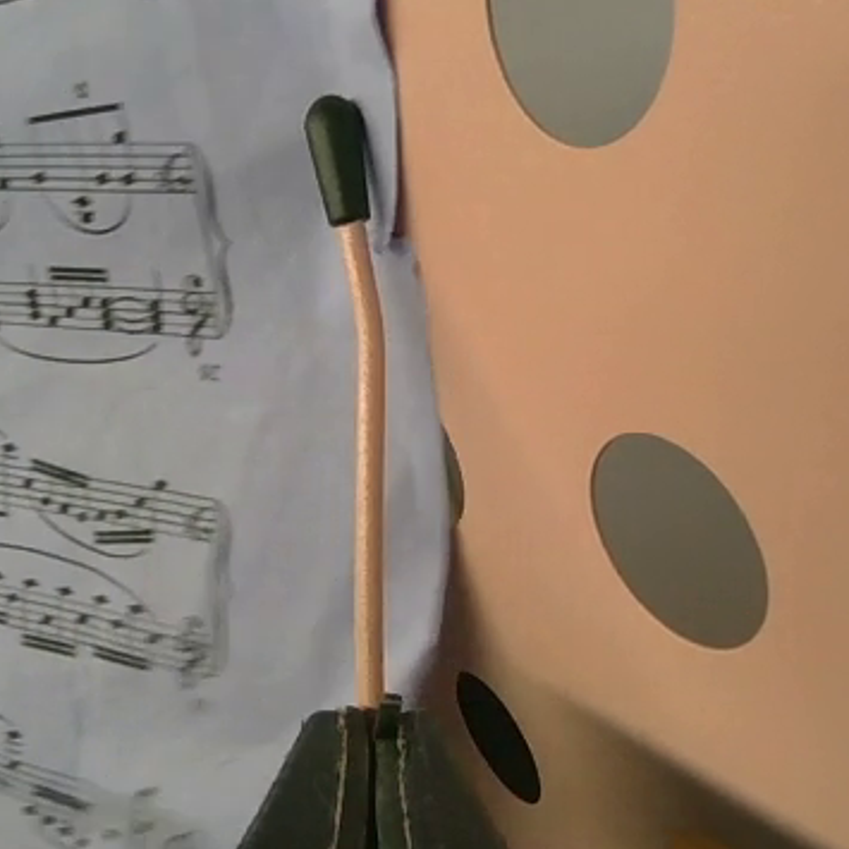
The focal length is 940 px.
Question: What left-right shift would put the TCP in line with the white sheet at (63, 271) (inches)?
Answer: 1.5 inches left

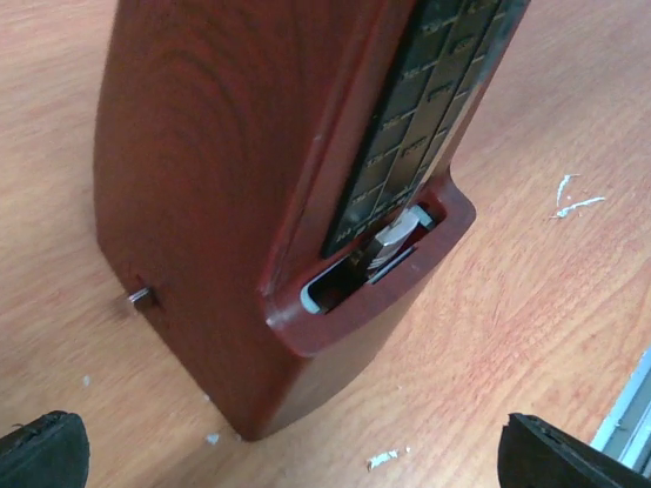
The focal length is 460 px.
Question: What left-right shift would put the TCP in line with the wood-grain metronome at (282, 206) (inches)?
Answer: 0.1 inches left

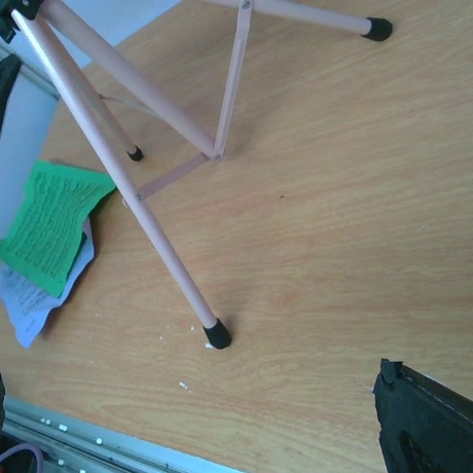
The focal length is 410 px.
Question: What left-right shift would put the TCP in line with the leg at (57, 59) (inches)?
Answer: 3.7 inches left

